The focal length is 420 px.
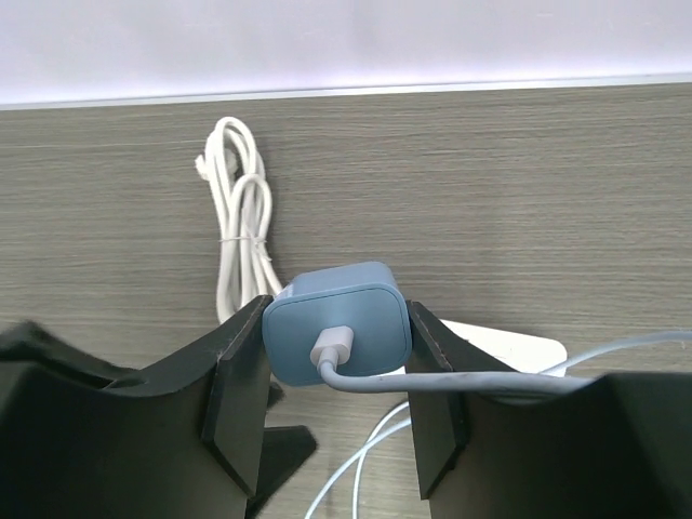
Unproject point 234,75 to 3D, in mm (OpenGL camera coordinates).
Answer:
(-103, 167, -382)

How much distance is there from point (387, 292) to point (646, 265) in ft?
0.915

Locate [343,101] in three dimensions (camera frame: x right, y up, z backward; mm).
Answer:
(-4, 139, -371)

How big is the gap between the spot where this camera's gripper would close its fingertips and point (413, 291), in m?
0.184

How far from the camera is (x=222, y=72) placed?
14.93 inches

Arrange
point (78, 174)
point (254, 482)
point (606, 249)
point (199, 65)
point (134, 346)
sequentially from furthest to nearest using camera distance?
point (78, 174)
point (199, 65)
point (134, 346)
point (606, 249)
point (254, 482)

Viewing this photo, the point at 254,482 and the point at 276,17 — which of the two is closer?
the point at 254,482

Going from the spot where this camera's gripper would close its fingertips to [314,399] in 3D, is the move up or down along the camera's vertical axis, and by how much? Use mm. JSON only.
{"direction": "down", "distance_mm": 87}

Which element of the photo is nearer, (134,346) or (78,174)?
(134,346)

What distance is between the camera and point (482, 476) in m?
0.065

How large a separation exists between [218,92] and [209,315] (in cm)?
21.3

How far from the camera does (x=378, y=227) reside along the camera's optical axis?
1.118 feet

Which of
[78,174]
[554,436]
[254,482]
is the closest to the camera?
[554,436]

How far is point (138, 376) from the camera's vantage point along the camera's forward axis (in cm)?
7.9

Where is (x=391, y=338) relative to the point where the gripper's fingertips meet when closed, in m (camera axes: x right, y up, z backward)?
(0.015, -0.005, 0.030)

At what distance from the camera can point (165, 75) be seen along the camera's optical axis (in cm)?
38.5

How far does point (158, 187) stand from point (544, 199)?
0.328 metres

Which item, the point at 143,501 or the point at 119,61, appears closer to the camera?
the point at 143,501

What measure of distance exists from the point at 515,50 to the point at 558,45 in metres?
0.032

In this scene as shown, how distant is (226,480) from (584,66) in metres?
0.399

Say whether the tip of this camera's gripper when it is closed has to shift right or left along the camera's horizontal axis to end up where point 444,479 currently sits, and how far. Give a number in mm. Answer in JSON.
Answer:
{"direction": "right", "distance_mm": 22}

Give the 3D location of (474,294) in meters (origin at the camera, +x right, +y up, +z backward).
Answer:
(0.095, -0.027, -0.318)

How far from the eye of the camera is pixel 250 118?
1.246 feet

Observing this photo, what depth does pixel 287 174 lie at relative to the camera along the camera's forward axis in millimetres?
363

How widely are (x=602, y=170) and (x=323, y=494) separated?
322 mm

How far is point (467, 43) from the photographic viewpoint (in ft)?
1.087

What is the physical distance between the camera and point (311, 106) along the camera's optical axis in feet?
1.225
